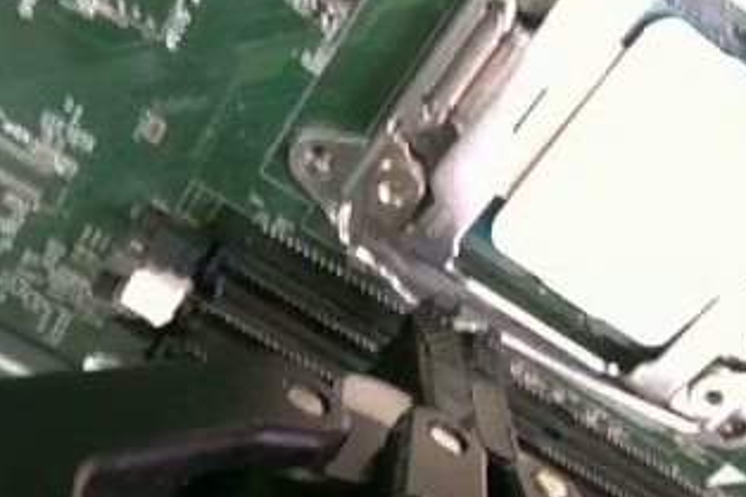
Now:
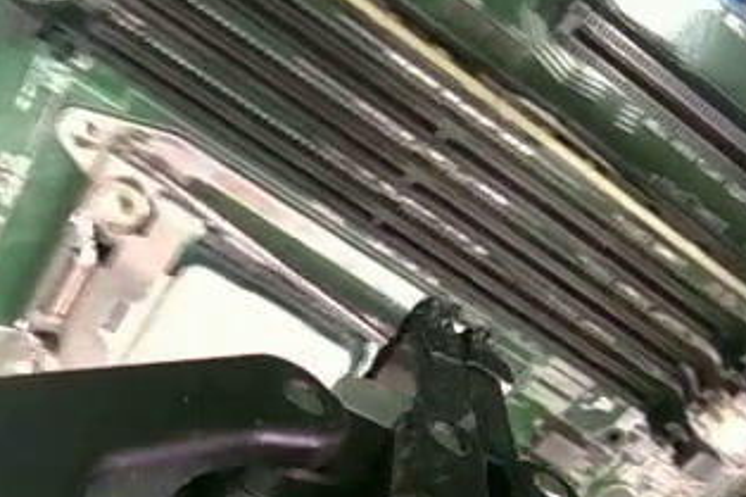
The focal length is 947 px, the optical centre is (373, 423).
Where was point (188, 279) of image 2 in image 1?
[650, 43]
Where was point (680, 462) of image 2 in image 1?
out of view
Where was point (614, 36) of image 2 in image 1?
out of view
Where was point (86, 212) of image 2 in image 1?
out of view
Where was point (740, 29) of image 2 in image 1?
out of view
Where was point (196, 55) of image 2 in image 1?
out of view
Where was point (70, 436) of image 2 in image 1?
on the gripper
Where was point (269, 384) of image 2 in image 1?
on the gripper
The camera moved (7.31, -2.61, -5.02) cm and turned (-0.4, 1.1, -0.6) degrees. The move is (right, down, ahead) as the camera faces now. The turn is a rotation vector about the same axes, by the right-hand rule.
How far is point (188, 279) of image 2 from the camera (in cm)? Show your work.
Match in image 1: (650, 43)
Lens distortion: small
Corrected for the turn = (650, 43) rotated by (0.4, -1.1, 0.6) degrees = (635, 40)
Parallax in x = 635 - 188 = 447 px
Pixels from centre = 635 - 373 = 262 px
Depth = (focal length * move right - pixels from centre * move ahead) / parallax = (947 * 7.31 - 262 * (-5.02)) / 447 = (6922.57 - (-1315.24)) / 447 = 8237.81 / 447 = 18.4 cm
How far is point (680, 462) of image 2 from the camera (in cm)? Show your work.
Match in image 1: out of view, so can't triangulate
Depth ≈ 18.8 cm
